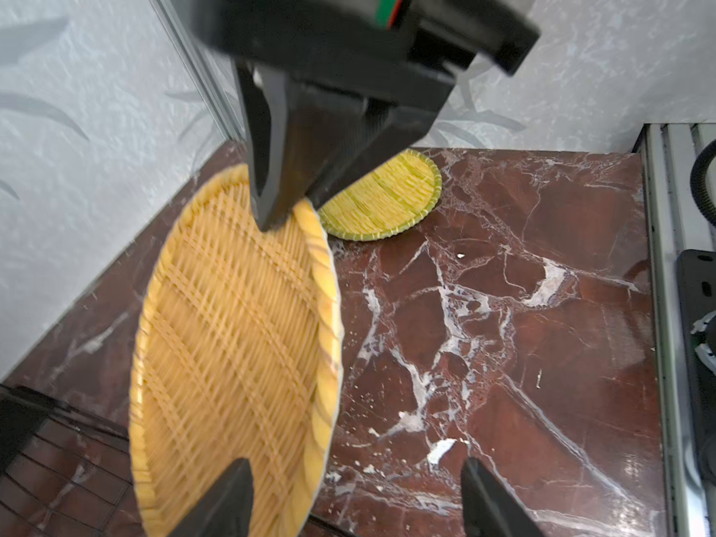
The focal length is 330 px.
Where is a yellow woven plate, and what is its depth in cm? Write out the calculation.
Location: (393, 197)
Edge pixels: (336, 236), (437, 168)
Apparent size = sqrt((437 - 336)^2 + (236 - 168)^2) = 122 px
True size ≈ 16.7 cm
Distance = focal length * true size / apparent size = 330 * 16.7 / 122 = 45.2 cm
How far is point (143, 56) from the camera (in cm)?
55.5
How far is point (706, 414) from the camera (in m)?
0.242
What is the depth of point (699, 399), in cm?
24.8
